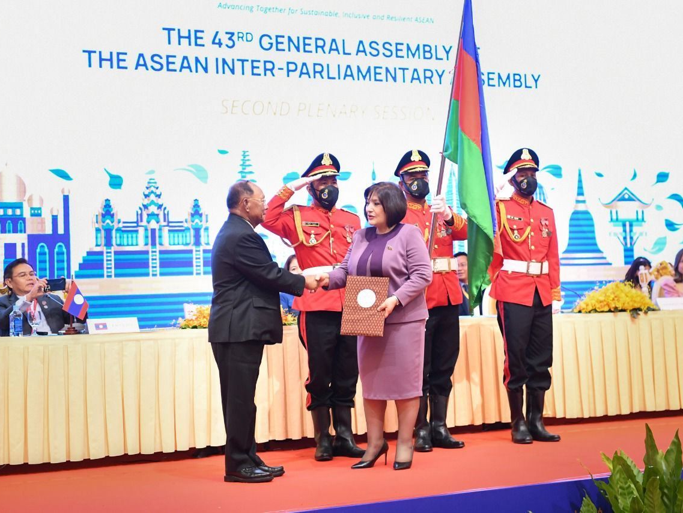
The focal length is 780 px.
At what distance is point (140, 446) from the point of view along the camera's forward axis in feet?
14.6

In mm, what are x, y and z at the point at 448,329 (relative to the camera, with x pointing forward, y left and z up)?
(4551, -621, -426)

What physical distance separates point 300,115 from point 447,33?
142 cm

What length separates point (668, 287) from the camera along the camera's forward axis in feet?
21.2

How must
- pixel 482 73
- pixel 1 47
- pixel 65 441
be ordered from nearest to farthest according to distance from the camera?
pixel 65 441 → pixel 1 47 → pixel 482 73

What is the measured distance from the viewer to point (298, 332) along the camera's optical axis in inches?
182

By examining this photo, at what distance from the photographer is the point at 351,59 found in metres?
6.03

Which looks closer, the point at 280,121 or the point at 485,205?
the point at 485,205

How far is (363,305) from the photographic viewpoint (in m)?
3.71

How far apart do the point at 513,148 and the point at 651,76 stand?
153 centimetres

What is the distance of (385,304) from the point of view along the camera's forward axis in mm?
3674

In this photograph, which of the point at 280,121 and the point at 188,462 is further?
the point at 280,121

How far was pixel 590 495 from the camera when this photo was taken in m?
3.33

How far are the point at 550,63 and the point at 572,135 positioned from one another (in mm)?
628

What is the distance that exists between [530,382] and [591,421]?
99 centimetres

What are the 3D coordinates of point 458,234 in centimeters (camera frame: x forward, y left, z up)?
(469, -70, 13)

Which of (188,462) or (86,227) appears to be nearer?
(188,462)

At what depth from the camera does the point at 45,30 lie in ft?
17.6

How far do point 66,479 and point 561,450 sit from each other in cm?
264

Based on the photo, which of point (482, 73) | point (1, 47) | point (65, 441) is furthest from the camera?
point (482, 73)

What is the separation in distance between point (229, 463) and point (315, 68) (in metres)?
3.27

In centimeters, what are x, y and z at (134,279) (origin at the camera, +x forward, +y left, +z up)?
(560, 147, -16)

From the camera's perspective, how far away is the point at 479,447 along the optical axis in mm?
4468
